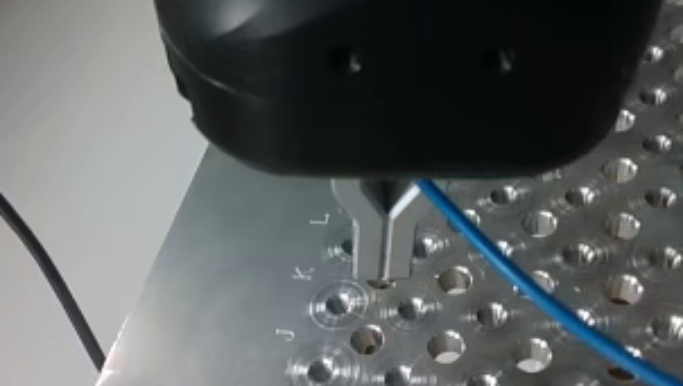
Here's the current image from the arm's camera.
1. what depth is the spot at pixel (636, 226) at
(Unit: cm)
Looks like 18.0 centimeters.
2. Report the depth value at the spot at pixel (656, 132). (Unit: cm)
Roughly 19.9 centimeters.
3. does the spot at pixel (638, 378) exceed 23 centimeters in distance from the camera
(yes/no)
no
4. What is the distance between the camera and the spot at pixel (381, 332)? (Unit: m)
The depth is 0.176 meters.
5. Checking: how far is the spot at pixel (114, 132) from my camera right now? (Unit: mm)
The camera is 897 millimeters from the spot at pixel (114, 132).
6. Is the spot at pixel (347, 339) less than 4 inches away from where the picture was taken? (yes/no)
no
